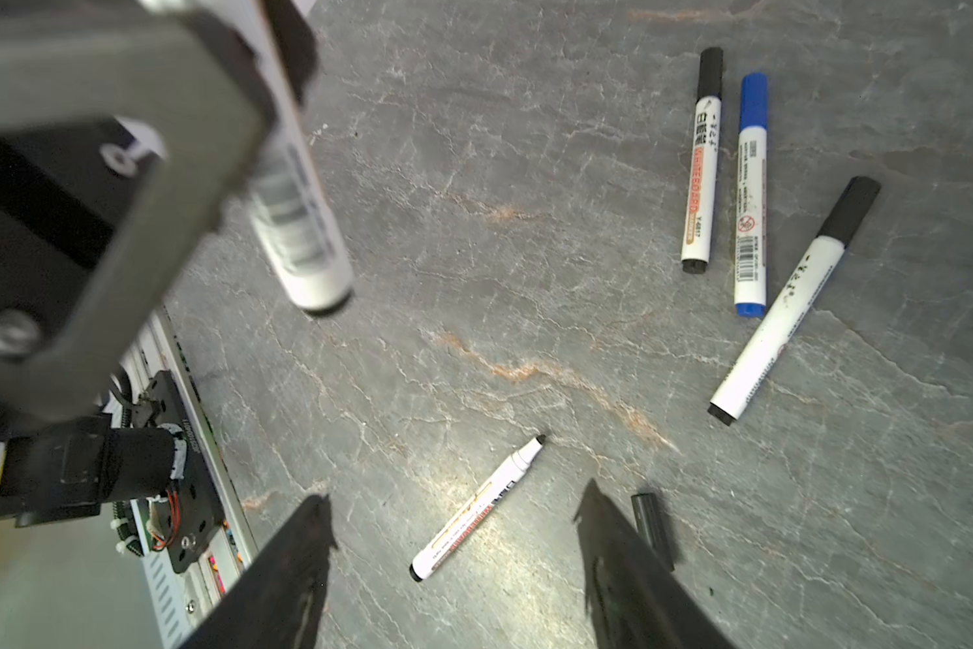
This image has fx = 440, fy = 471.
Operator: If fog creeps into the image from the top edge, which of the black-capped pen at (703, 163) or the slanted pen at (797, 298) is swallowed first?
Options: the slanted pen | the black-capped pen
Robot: the black-capped pen
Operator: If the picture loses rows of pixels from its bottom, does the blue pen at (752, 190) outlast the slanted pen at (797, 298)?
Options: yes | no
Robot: yes
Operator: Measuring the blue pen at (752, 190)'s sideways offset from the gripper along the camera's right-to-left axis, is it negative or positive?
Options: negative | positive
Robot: negative
